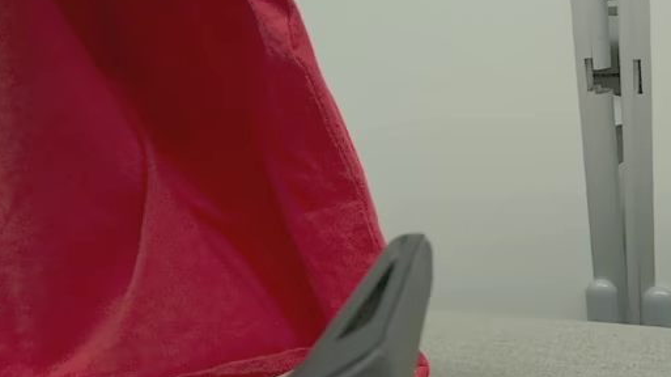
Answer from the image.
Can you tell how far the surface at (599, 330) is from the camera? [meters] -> Roughly 0.427 meters
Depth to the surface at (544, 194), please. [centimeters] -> Roughly 71.7 centimeters
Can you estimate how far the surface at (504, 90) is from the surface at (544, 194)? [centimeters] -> Roughly 12.8 centimeters
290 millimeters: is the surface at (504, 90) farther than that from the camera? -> Yep
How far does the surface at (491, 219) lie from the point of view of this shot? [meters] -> Roughly 0.767 meters
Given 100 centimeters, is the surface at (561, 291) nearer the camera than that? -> Yep
